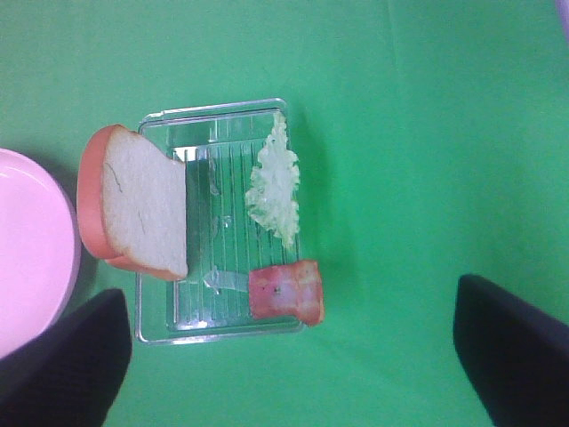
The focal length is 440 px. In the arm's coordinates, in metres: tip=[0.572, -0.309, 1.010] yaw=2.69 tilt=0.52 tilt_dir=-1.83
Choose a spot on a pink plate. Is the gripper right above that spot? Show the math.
Pink plate: pixel (40, 246)
Going straight down, the gripper lands at: (309, 283)
Offset right in the picture ≈ -0.251 m
Offset up in the picture ≈ 0.030 m
Picture right, in the arm's axes = (cos(yaw), sin(yaw)) = (cos(2.69), sin(2.69)) = (-0.900, 0.436)
Picture up, in the arm's axes = (-sin(yaw), cos(yaw)) = (-0.436, -0.900)
Move = offset right · picture right + offset up · picture up = -0.251 · (-0.900, 0.436) + 0.030 · (-0.436, -0.900) = (0.213, -0.136) m
Target = tip + move = (0.572, -0.309) + (0.213, -0.136) = (0.785, -0.445) m
Distance to move = √(0.213² + (-0.136)²) = 0.253 m
Lined up (within 0.02 m)? 0.253 ≥ 0.02, so no
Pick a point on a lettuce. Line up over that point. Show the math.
Lettuce: pixel (271, 205)
Going straight down, the gripper lands at: (309, 283)
Offset right in the picture ≈ -0.037 m
Offset up in the picture ≈ 0.068 m
Picture right, in the arm's axes = (cos(yaw), sin(yaw)) = (cos(2.69), sin(2.69)) = (-0.900, 0.436)
Picture up, in the arm's axes = (-sin(yaw), cos(yaw)) = (-0.436, -0.900)
Move = offset right · picture right + offset up · picture up = -0.037 · (-0.900, 0.436) + 0.068 · (-0.436, -0.900) = (0.004, -0.077) m
Target = tip + move = (0.572, -0.309) + (0.004, -0.077) = (0.576, -0.386) m
Distance to move = √(0.004² + (-0.077)²) = 0.077 m
Lined up before the move (within 0.02 m)? 0.077 ≥ 0.02, so no
